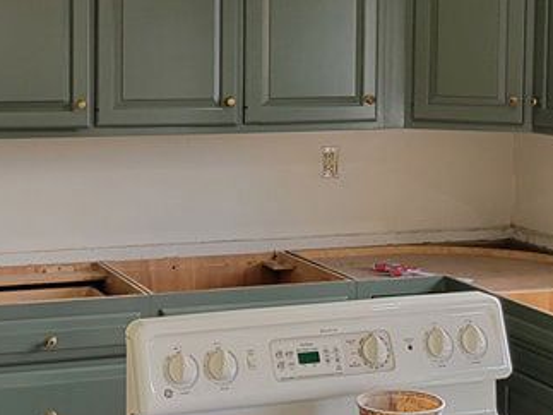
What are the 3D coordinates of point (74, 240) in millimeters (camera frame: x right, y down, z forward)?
(-661, 109, 4507)

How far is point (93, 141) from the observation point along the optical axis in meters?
4.49

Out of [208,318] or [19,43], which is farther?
[19,43]

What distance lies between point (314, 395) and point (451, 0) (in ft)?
6.88

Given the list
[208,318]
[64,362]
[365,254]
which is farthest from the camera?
[365,254]

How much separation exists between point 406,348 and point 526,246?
239cm

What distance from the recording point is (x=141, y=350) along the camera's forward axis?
8.15 ft

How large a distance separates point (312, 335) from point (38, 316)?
58.5 inches

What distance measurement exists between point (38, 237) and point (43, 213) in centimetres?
8

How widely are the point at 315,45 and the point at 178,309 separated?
3.14ft

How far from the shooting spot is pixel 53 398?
3934 mm

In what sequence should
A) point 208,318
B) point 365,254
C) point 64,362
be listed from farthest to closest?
point 365,254
point 64,362
point 208,318

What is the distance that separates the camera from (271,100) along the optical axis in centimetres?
434

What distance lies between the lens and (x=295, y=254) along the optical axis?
467 centimetres

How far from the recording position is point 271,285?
448 centimetres

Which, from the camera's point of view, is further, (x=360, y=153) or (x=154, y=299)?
(x=360, y=153)

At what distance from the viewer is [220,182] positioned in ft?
15.4

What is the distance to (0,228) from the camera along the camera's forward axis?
4411 millimetres

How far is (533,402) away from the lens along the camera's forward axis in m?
4.00

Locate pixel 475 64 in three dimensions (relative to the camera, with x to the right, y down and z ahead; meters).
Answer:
(0.62, -0.45, 4.36)

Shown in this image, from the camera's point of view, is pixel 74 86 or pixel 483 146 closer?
pixel 74 86

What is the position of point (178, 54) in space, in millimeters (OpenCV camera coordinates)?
(-300, -470, 4216)

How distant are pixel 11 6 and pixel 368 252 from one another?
1.55 meters
